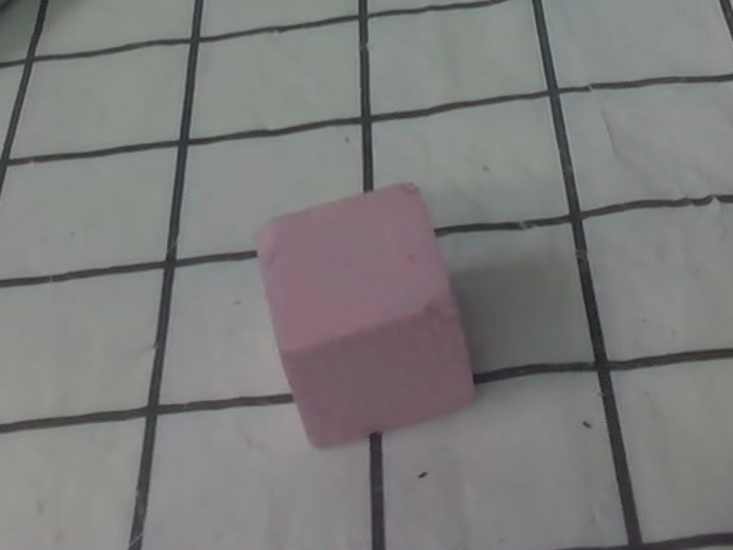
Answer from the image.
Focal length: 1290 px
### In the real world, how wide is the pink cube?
Around 1.4 inches across.

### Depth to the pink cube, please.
The pink cube sits about 9.6 inches away.

